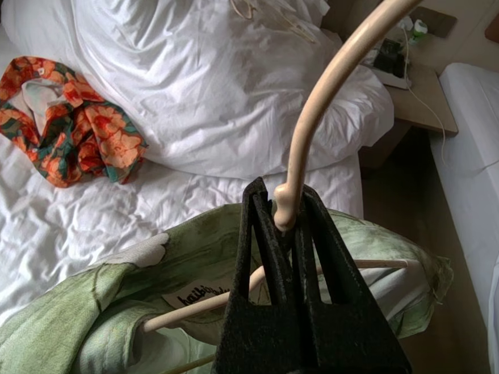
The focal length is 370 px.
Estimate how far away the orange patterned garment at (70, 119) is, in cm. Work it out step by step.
Physical size ≈ 22.8 cm
Endpoints: (33, 163), (95, 91)
Size in the image = √((95 − 33)² + (163 − 91)²) = 95 px
Distance = focal length × physical size ÷ size in the image = 370 × 22.8 ÷ 95 = 88.8 cm
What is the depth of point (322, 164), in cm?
103.6
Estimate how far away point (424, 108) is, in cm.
152.2
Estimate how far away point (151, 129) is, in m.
0.886
